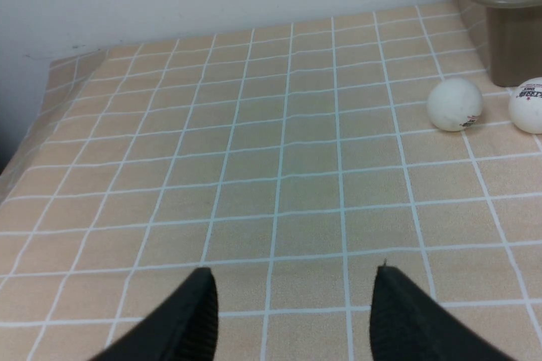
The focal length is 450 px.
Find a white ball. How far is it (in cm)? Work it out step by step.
Location: (540, 99)
Edge pixels: (539, 77), (539, 133)
Size in pixels = 133 − 77 = 56 px
Real size ≈ 4.0 cm
Depth = focal length × real size / size in pixels = 450 × 4.0 / 56 = 32.1 cm
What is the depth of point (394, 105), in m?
0.395
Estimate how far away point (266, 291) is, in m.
0.279
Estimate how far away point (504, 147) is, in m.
0.334
